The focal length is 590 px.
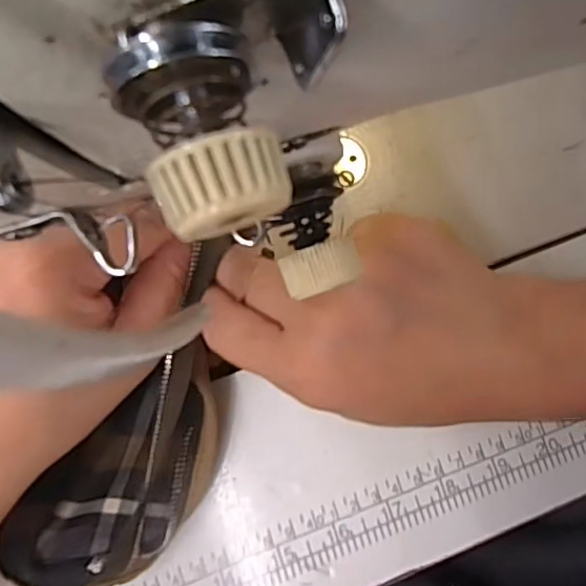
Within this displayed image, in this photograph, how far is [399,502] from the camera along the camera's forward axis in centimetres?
27.7

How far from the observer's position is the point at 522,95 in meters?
0.263

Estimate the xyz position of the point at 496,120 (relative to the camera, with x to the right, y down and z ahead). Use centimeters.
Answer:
(9.9, -8.4, 26.6)

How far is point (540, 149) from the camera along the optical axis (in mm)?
264

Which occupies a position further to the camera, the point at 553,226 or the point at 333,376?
the point at 553,226

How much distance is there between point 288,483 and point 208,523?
38 millimetres

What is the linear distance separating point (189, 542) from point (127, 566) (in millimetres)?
25

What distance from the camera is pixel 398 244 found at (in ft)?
0.677

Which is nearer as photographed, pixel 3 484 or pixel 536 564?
pixel 3 484

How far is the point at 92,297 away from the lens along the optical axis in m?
0.226

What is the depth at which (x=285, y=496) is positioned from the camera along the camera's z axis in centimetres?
28.5

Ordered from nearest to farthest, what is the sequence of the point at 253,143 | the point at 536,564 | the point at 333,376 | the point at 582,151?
1. the point at 253,143
2. the point at 333,376
3. the point at 582,151
4. the point at 536,564

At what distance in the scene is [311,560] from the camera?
0.283 metres

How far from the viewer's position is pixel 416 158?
273 mm

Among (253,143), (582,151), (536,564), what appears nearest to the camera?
(253,143)

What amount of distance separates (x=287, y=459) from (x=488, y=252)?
0.131 m

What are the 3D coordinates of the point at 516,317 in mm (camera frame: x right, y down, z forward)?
(83, 10, 210)

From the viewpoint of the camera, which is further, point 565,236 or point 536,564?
point 536,564

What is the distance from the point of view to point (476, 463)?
0.272m

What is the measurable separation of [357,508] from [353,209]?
13.5 cm

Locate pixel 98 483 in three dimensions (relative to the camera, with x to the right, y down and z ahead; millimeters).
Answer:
(-73, 73, 272)

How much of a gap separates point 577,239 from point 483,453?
0.110m

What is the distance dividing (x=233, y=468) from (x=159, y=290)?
0.091 m
